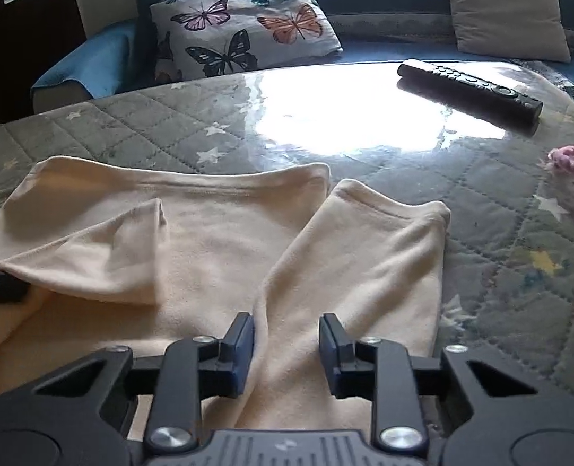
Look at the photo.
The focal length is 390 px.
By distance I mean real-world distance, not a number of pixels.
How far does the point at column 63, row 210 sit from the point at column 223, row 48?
Just about 114.7 cm.

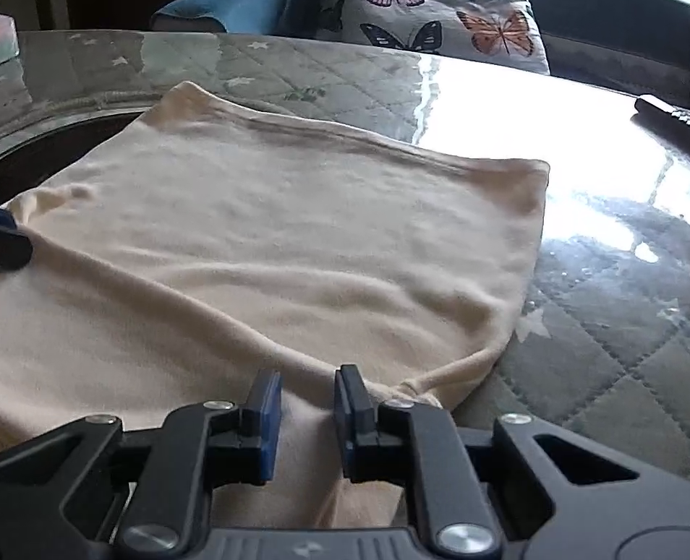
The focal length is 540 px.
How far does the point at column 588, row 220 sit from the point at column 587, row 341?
Just about 10.7 cm.

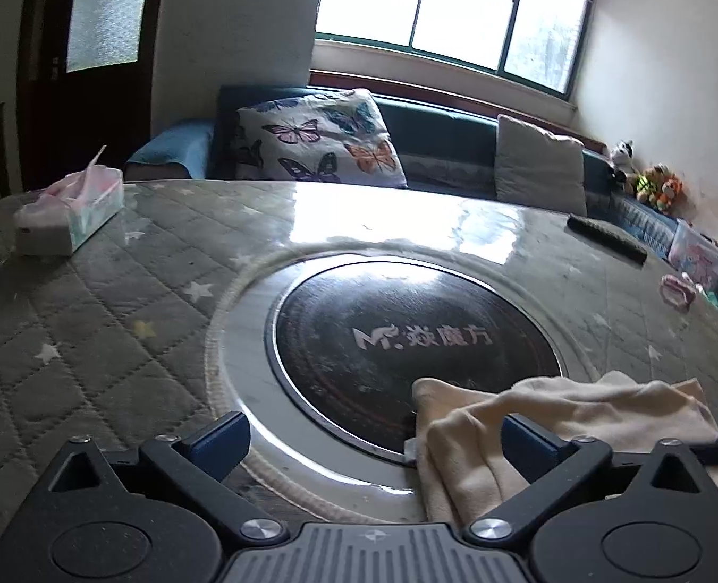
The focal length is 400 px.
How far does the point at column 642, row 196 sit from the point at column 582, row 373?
Just about 228.8 cm.

